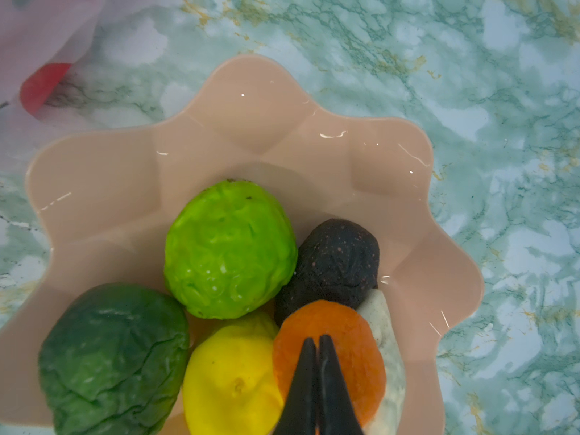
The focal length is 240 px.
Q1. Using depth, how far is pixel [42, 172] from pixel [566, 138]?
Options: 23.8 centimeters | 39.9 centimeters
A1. 39.9 centimeters

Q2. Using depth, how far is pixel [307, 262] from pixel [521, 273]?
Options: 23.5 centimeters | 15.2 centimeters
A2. 23.5 centimeters

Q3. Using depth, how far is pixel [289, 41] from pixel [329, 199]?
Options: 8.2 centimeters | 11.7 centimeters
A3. 11.7 centimeters

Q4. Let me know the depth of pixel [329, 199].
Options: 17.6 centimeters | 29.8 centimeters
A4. 17.6 centimeters

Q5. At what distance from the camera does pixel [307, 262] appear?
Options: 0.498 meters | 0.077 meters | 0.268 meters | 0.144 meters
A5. 0.144 meters

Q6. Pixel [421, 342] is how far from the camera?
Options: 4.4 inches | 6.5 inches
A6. 6.5 inches

